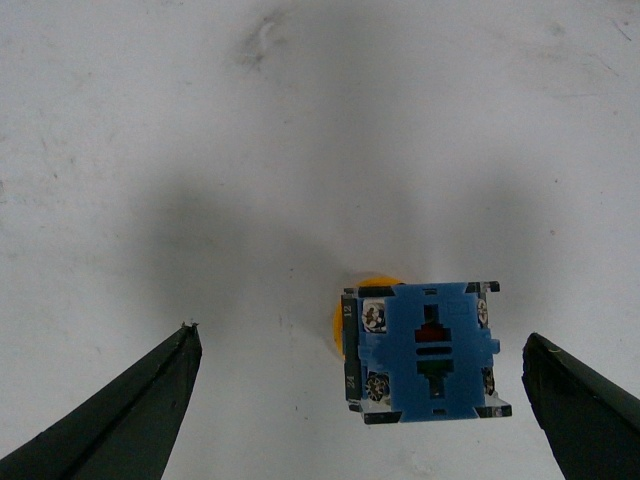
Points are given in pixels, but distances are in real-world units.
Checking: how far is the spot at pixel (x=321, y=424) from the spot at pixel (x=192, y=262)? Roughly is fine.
About 8 centimetres
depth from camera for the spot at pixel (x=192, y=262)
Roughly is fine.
About 17 centimetres
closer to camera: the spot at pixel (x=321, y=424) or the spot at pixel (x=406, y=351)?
The spot at pixel (x=406, y=351)
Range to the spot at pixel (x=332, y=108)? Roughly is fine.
About 18 centimetres
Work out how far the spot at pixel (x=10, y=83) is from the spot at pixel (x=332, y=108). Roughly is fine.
About 14 centimetres
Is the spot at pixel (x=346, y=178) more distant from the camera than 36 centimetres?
No
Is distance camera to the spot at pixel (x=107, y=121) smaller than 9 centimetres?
No
